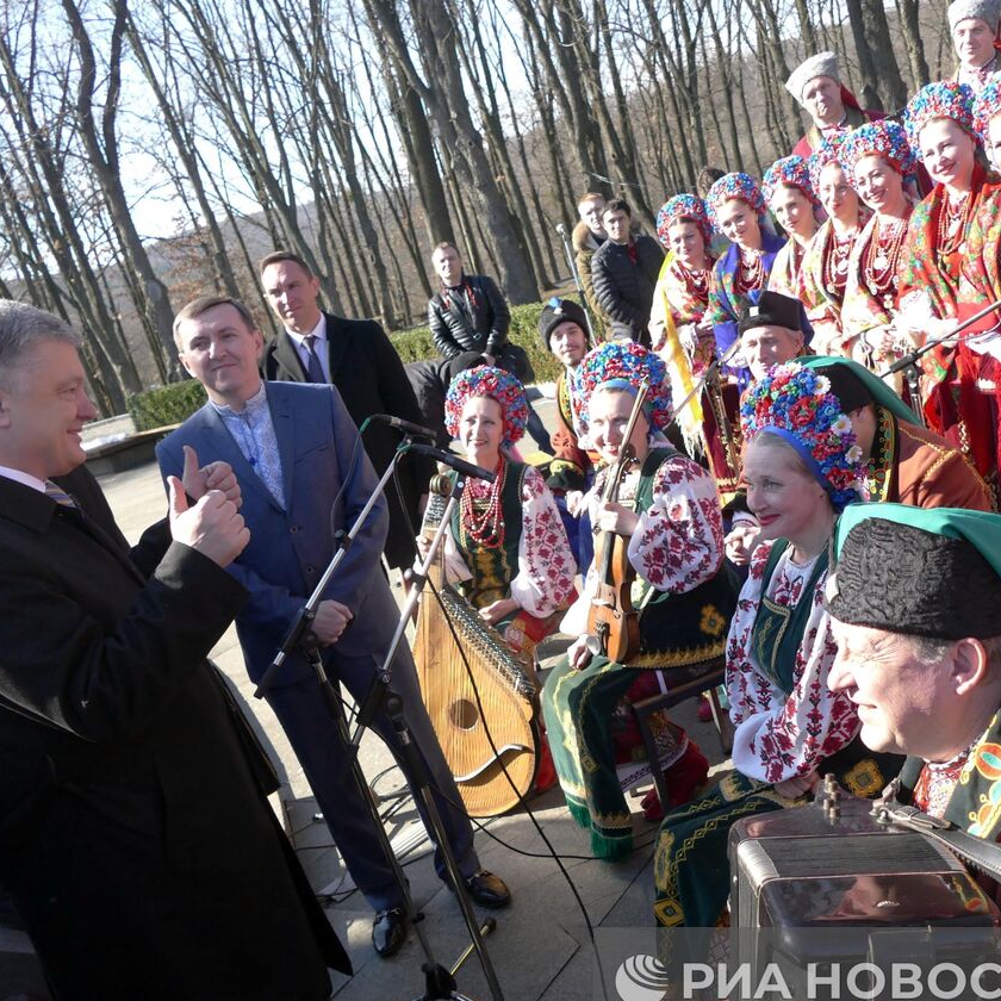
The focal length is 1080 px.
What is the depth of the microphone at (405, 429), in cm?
288.5
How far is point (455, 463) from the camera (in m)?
2.668
